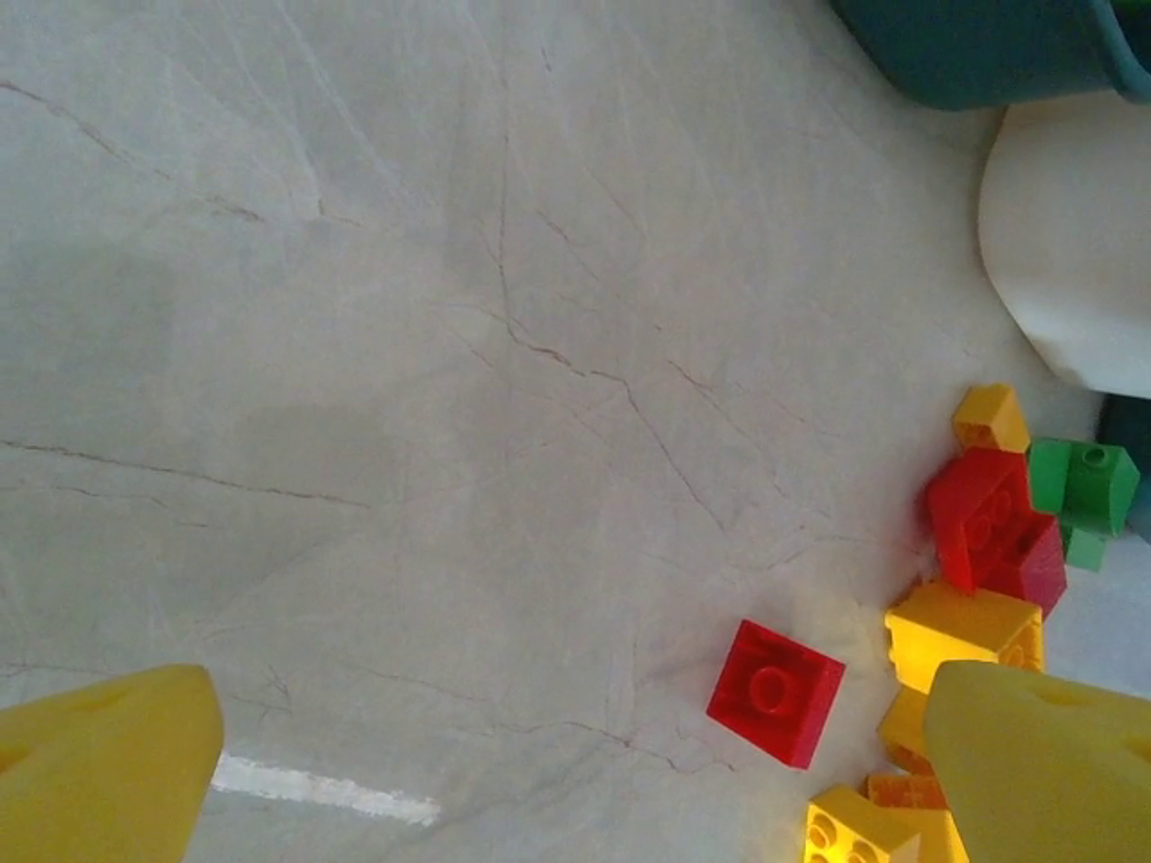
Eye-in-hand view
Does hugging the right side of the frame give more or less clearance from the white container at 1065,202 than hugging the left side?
Less

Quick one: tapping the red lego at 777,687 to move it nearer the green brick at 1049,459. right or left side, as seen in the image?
Left

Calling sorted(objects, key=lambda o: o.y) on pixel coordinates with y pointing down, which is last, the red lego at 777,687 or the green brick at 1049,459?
The red lego

